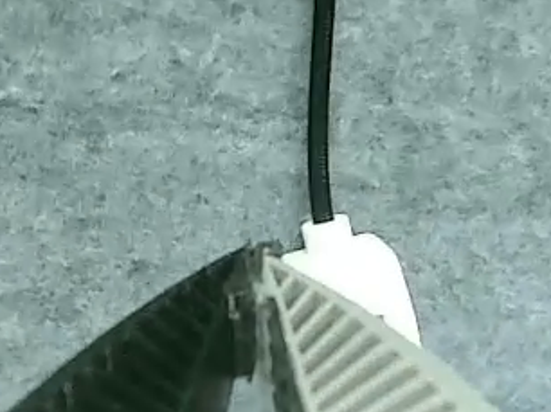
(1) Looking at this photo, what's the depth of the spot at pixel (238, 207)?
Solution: 20.0 cm
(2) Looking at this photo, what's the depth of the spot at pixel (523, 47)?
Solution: 19.9 cm
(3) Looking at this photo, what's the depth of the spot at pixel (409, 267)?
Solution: 20.9 cm
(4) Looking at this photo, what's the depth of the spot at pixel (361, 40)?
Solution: 19.5 cm
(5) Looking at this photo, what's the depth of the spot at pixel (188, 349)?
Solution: 11.2 cm
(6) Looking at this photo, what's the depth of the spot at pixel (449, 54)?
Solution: 19.8 cm
